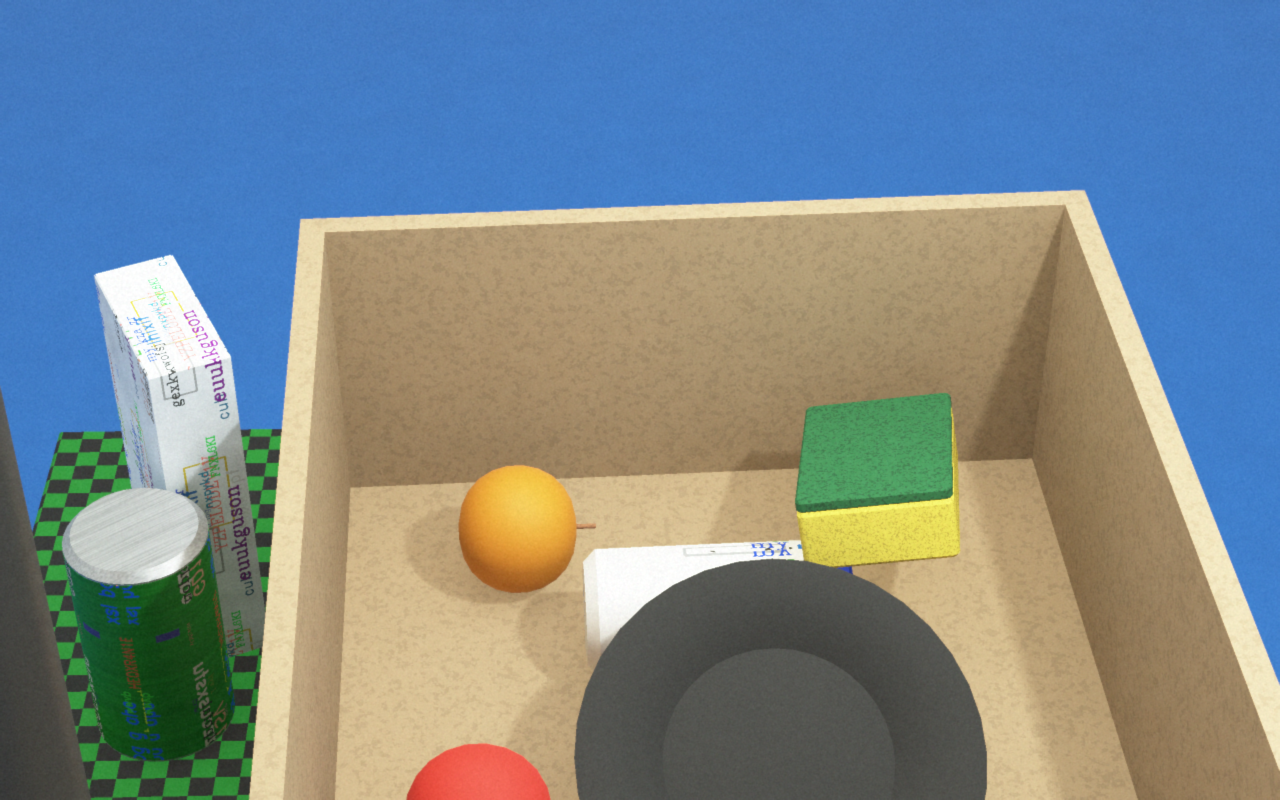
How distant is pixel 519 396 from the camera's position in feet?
4.086

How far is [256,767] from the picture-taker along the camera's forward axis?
888mm

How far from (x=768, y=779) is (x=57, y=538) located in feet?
1.391

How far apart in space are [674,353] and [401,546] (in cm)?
17.6

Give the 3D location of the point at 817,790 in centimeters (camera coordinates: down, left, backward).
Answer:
(17.7, -8.0, -106.2)

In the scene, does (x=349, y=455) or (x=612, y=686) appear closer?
(x=612, y=686)

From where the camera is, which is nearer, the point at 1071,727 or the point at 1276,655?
the point at 1071,727

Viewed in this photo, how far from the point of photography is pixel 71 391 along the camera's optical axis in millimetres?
2365

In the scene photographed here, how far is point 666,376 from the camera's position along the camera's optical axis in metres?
1.244

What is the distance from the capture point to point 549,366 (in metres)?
1.234

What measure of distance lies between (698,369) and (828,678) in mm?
223

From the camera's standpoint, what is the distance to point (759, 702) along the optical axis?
1076 mm

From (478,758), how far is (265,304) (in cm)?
151.9

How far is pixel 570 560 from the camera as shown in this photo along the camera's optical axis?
4.034 ft

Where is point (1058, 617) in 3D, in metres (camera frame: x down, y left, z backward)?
(0.111, -0.213, -1.195)

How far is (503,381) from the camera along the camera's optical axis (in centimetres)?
123.9

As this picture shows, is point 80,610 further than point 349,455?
No
